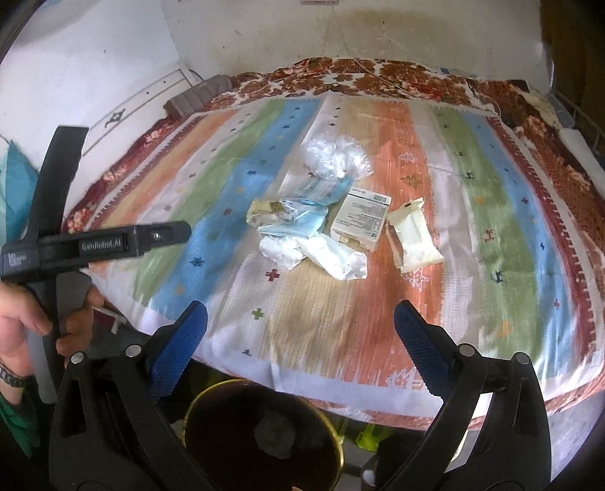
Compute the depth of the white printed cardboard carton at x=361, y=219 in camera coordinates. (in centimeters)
33.4 cm
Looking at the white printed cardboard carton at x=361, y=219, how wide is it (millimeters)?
71 mm
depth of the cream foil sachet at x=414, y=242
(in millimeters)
269 mm
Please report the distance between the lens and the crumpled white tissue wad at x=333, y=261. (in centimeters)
30.5 cm
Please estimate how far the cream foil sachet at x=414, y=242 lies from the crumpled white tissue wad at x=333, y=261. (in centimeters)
11.0 cm
